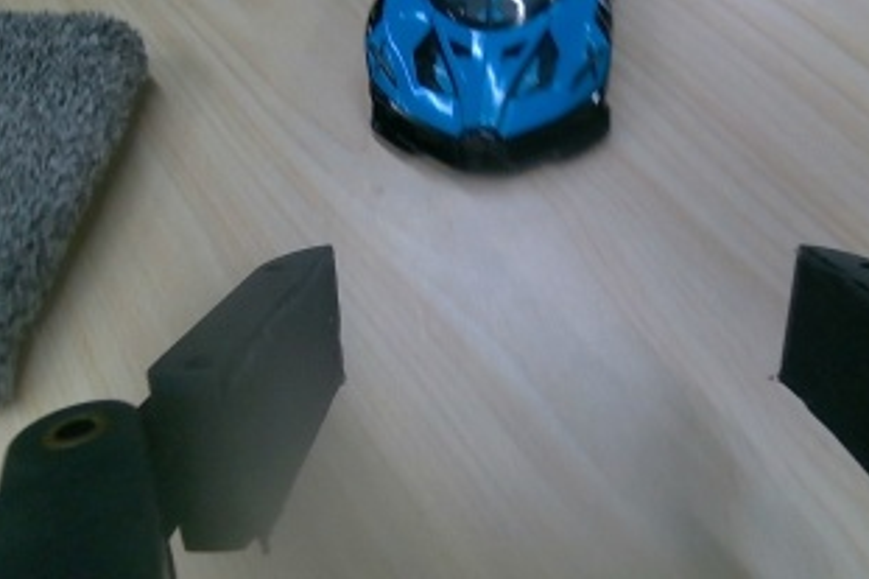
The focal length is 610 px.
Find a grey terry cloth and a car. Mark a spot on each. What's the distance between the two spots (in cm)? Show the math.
Grey terry cloth: pixel (29, 79), depth ≈ 15.9 cm
Car: pixel (490, 15), depth ≈ 16.3 cm
Offset in the image plane ≈ 12.3 cm
Depth offset = 16.3 − 15.9 = 0.4 cm
Distance = √(offset in the image plane² + depth offset²) = √(12.3² + 0.4²) = 12.3 cm
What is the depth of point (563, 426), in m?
0.134
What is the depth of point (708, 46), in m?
0.185
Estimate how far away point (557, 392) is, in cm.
13.8
